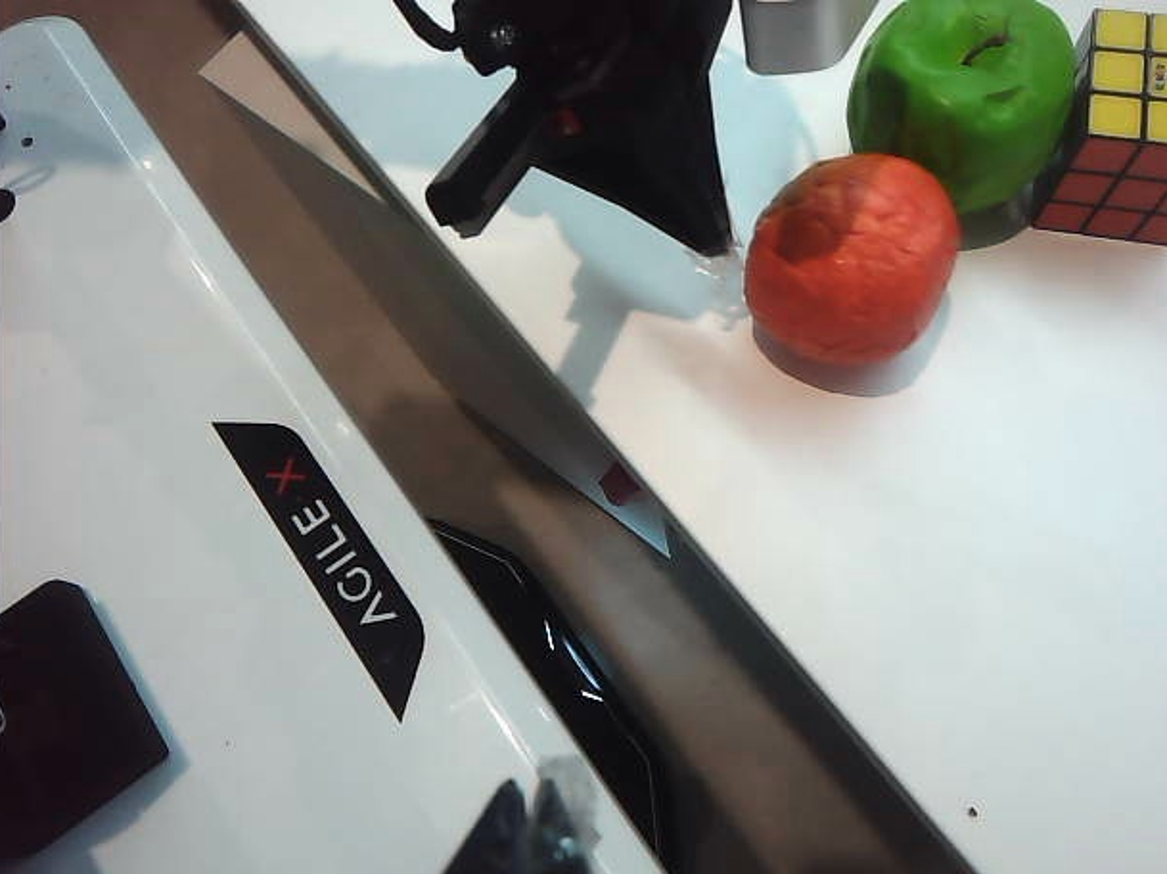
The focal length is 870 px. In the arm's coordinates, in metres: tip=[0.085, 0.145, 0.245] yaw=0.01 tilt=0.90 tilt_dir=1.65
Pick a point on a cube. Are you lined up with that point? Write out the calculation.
Cube: pixel (1144, 119)
Spot straight below the gripper: (688, 776)
Offset right in the image: about 0.173 m
Offset up in the image: about 0.217 m
Image right, in the arm's axes = (cos(yaw), sin(yaw)) = (cos(0.01), sin(0.01)) = (1.000, 0.010)
Image up, in the arm's axes = (-sin(yaw), cos(yaw)) = (-0.010, 1.000)
Move = offset right * image right + offset up * image up = 0.173 * (1.000, 0.010) + 0.217 * (-0.010, 1.000) = (0.171, 0.219) m
Target = tip + move = (0.085, 0.145) + (0.171, 0.219) = (0.256, 0.364) m
Length of the move = sqrt(0.171^2 + 0.219^2) = 0.278 m
Lined up (within 0.02 m)? 0.278 >= 0.02, so no
